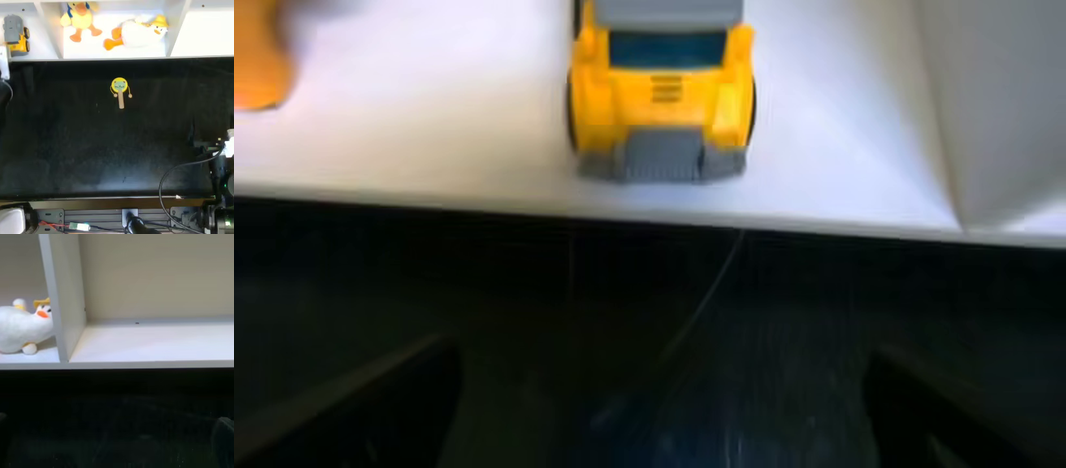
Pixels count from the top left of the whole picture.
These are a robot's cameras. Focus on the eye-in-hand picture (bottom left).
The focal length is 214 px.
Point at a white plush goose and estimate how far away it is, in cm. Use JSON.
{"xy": [16, 329], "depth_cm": 32.1}
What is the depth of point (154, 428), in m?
0.304
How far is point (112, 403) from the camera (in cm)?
35.3
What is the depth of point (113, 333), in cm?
40.7
